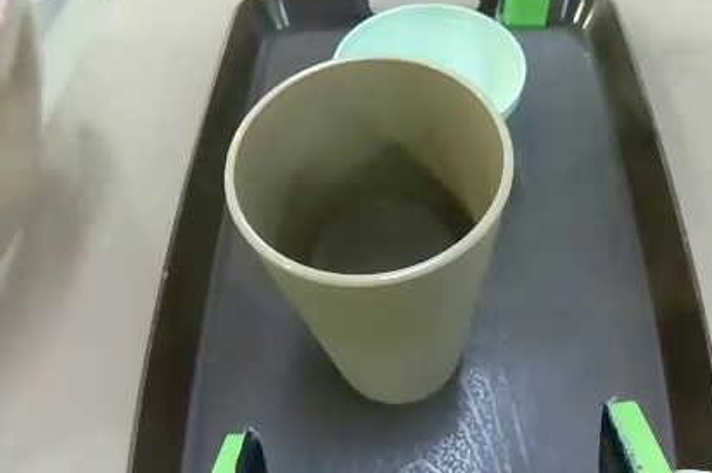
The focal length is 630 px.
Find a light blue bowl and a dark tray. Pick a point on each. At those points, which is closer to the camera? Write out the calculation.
Light blue bowl: pixel (457, 40), depth ~ 39.1 cm
Dark tray: pixel (591, 318), depth ~ 32.9 cm
Depths: 32.9 < 39.1
Closer: dark tray
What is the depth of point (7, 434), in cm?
29.9
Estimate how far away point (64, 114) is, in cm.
43.7
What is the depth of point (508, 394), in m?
0.31
